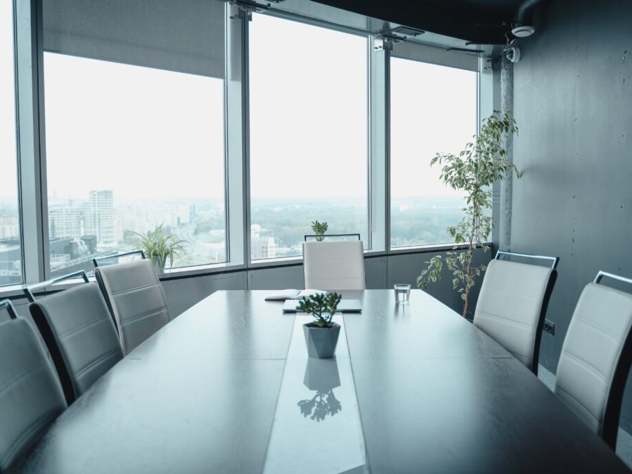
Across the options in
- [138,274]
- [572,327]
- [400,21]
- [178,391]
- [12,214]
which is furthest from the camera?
[400,21]

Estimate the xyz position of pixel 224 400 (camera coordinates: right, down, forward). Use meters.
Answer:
(-0.26, 0.46, 1.39)

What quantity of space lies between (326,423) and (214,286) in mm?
2990

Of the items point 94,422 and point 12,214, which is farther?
point 12,214

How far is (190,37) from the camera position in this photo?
13.2 ft

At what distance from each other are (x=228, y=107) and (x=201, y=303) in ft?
7.12

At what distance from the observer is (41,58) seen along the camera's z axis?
130 inches

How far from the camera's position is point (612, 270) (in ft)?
10.7

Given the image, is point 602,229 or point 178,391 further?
point 602,229

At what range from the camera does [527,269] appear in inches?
93.4

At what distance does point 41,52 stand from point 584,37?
3785 millimetres

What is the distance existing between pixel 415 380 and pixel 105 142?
3.16 meters

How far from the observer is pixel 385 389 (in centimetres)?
145

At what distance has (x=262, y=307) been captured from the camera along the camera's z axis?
101 inches

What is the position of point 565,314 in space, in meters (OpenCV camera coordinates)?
(1.96, 0.61, 3.85)

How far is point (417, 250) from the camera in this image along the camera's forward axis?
16.9 feet

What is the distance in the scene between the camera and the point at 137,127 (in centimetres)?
391

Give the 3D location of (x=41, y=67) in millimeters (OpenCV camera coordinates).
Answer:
(-1821, -1123, 3311)

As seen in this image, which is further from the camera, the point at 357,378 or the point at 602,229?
the point at 602,229

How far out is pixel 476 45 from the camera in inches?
188

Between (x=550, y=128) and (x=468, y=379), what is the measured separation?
10.5ft

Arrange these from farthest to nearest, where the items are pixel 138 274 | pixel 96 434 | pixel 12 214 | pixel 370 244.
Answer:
pixel 370 244 → pixel 12 214 → pixel 138 274 → pixel 96 434

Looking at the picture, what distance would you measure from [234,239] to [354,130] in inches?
65.0
